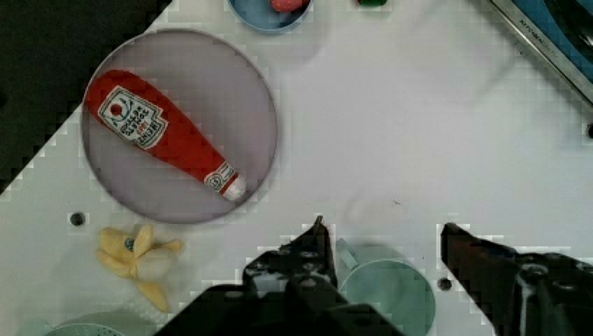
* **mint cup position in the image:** 385,284
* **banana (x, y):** no banana in view
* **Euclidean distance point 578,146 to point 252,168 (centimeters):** 44.2
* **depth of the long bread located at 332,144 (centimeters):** no long bread visible
